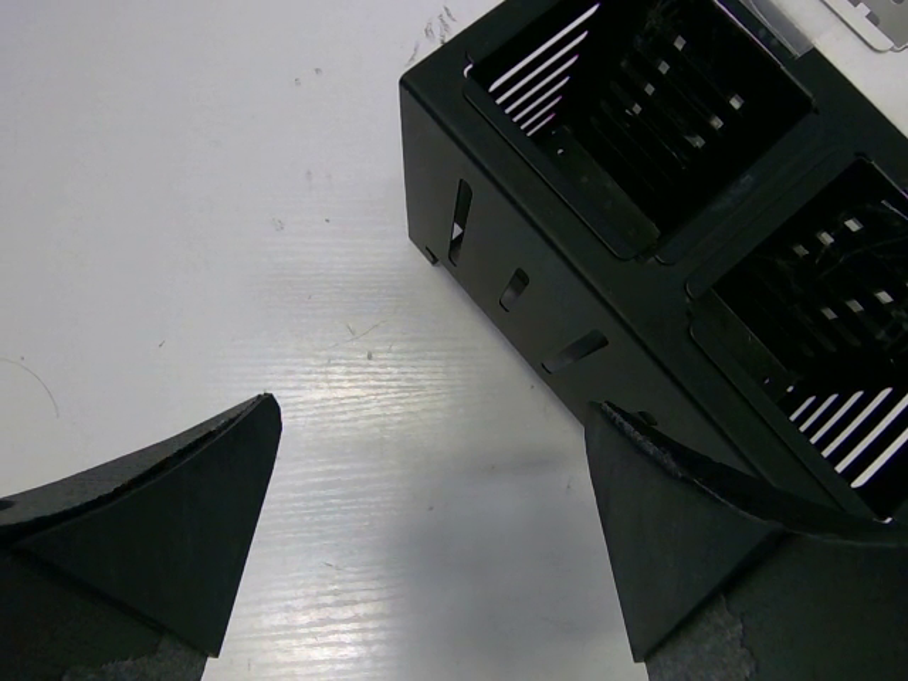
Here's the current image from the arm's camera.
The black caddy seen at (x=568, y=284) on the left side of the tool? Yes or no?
no
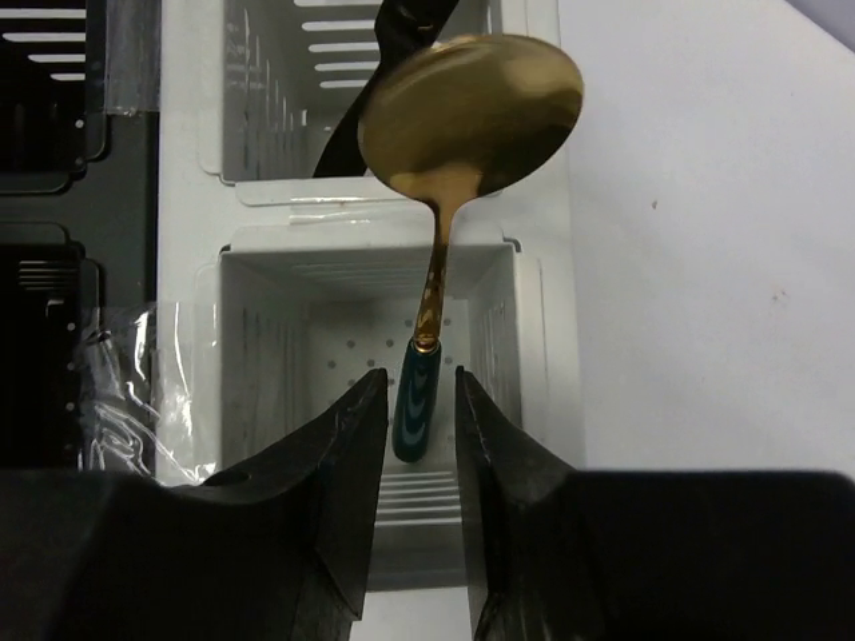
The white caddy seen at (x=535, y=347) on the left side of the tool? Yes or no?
no
